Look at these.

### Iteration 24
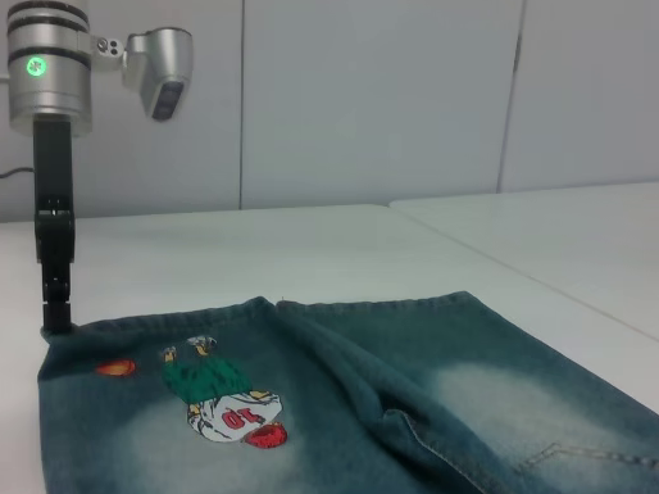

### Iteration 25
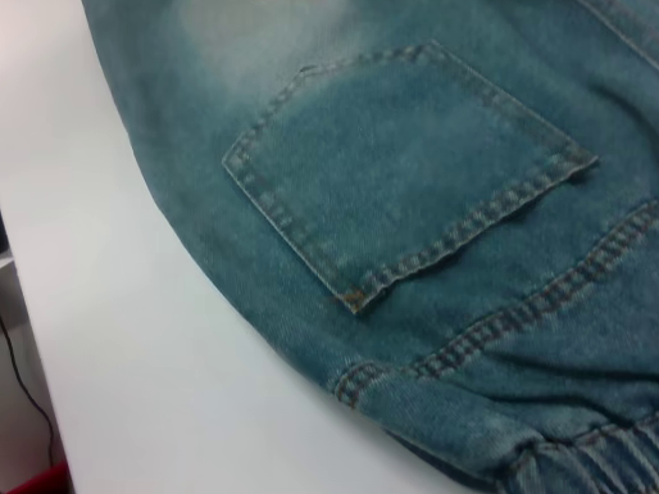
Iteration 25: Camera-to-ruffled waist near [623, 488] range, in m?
About 0.242 meters.
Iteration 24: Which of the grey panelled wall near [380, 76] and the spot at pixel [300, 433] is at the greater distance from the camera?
The grey panelled wall near [380, 76] is the more distant one.
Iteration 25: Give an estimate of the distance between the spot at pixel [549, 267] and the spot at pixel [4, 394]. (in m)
My estimate is 0.592 meters.
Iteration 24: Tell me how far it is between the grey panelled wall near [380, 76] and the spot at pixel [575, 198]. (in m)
0.344 meters or so.
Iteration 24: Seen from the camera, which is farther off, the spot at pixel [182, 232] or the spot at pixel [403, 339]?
Probably the spot at pixel [182, 232].
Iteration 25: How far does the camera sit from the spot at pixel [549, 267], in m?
It's about 0.294 meters away.
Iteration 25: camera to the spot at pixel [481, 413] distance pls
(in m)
Approximately 0.263 meters.
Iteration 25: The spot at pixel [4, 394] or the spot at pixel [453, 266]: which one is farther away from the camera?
The spot at pixel [4, 394] is farther.
